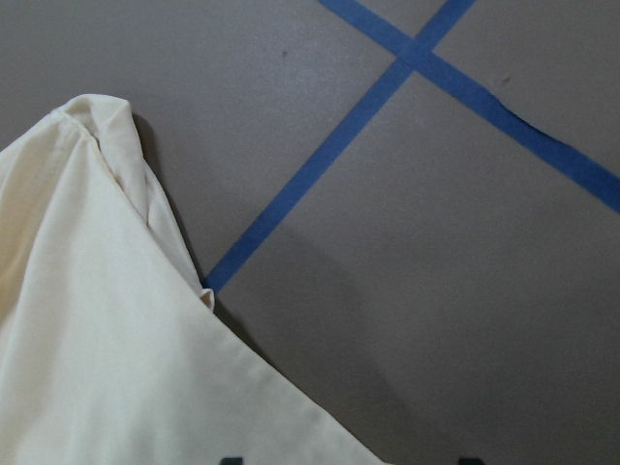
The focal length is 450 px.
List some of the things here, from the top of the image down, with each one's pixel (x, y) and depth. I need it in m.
- blue tape: [393, 77], 0.192 m
- cream cloth: [111, 353], 0.200 m

